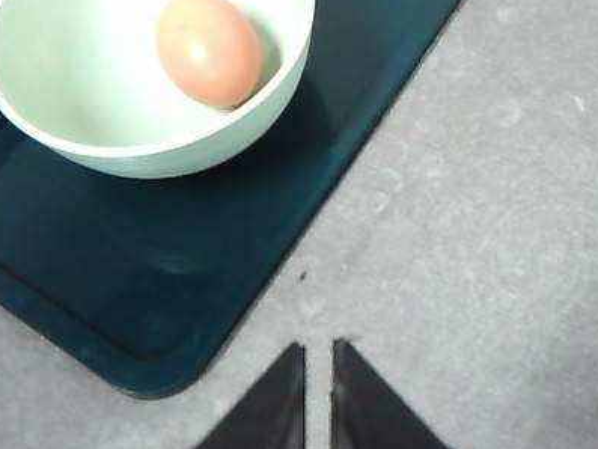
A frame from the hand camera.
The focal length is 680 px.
Seen from the camera, the tan egg at (210, 45) lies at a depth of 11.0 inches.
Looking at the point at (404, 35) and the point at (101, 400), the one further back is the point at (404, 35).
The depth of the point at (166, 192) is 12.0 inches.
Measured from the camera, the point at (71, 62) is 11.8 inches away.
Looking through the camera, the point at (106, 419) is about 10.5 inches away.
The point at (122, 274) sits 11.4 inches from the camera.
The distance separating the tan egg at (210, 45) and the point at (166, 192) is roughly 2.7 inches.
In this image, the depth of the point at (74, 152) is roughly 9.8 inches.
